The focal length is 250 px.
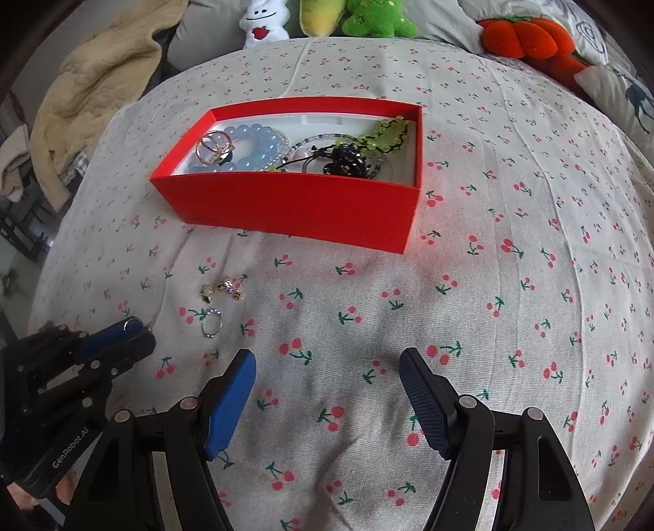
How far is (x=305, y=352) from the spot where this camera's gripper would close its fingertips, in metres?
0.014

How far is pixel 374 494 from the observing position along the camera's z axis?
0.279 ft

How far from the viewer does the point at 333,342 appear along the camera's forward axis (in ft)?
0.425

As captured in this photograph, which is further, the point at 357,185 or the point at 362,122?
the point at 362,122

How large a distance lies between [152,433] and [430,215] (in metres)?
0.188

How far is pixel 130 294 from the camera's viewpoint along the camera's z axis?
15.6cm

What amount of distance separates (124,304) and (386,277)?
0.199 m

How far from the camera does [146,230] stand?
0.581 ft

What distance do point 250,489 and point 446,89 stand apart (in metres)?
0.418

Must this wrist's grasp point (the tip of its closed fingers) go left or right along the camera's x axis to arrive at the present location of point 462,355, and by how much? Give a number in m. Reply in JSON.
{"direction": "right", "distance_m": 0.067}

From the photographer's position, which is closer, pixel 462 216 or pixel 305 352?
pixel 305 352

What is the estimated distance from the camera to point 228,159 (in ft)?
0.483

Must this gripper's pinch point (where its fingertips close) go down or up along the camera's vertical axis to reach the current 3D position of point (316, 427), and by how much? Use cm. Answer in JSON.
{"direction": "down", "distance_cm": 3.2}

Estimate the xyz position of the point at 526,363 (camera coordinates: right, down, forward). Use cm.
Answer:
(11.1, 4.2, 10.4)

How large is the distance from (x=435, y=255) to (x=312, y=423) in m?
0.117

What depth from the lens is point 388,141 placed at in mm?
136

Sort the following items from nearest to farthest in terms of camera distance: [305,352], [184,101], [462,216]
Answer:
1. [305,352]
2. [462,216]
3. [184,101]

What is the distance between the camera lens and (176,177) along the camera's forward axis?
4.98 inches

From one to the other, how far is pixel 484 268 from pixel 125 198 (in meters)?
0.353

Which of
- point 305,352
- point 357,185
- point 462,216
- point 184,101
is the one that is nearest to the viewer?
point 357,185

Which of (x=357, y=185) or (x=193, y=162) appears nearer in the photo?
(x=357, y=185)

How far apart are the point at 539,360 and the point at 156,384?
234 mm

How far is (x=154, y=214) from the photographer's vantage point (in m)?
0.183

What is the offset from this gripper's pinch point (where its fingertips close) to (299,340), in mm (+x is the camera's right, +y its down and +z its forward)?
(-17, -8, 3)

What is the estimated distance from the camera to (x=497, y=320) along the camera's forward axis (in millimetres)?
118

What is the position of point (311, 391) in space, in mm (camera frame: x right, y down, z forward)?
(-8, 53, 120)

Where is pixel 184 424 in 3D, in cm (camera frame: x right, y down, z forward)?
(-4.5, 4.3, 6.1)
